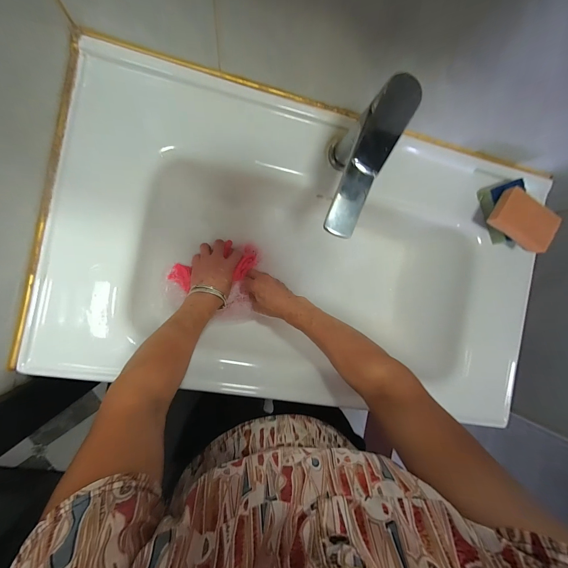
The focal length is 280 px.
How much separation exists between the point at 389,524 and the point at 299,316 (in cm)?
28.2

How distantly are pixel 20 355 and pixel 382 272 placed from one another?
605mm

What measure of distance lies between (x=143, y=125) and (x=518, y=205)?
58.7 centimetres

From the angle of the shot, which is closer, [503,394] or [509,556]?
[509,556]

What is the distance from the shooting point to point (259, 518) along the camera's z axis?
0.618 ft

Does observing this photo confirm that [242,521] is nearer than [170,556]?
No

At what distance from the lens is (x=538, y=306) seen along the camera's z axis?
2.166ft

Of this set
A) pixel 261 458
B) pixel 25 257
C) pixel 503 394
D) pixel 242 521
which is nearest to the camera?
pixel 242 521

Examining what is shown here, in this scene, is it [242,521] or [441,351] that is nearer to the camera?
[242,521]

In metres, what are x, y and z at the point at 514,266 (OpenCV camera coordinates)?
(0.426, -0.031, 0.513)

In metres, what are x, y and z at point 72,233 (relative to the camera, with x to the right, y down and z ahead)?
(-0.304, -0.072, 0.399)

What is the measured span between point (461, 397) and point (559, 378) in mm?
322

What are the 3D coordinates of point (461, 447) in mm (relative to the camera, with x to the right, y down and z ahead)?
(169, 156, 265)

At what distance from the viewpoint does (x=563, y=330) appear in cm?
61.3

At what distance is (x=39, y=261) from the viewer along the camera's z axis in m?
0.381

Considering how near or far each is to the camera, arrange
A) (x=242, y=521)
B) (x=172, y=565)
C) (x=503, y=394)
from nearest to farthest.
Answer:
(x=172, y=565), (x=242, y=521), (x=503, y=394)

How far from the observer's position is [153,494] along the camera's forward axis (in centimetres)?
21.0

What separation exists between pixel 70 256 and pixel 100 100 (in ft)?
0.730

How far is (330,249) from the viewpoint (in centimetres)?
55.9

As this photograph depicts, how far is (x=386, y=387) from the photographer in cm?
33.3

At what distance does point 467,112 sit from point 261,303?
425mm

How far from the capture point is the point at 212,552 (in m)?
0.176

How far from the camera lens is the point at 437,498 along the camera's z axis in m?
0.213
